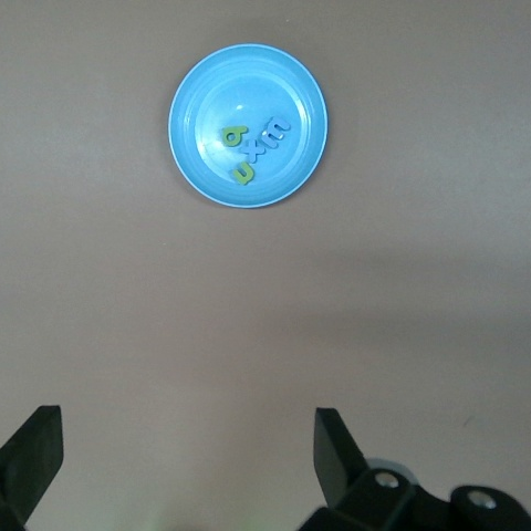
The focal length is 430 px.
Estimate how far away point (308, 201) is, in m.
0.573
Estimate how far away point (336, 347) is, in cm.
60.4
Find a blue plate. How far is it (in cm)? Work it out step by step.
Location: (249, 121)
Edge pixels: (191, 183), (305, 68)
Size in pixels = sqrt((305 - 191)^2 + (183 - 68)^2) = 162 px
Real size ≈ 19.9 cm
Depth = focal length * real size / size in pixels = 430 * 19.9 / 162 = 52.8 cm
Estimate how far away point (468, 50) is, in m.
0.528
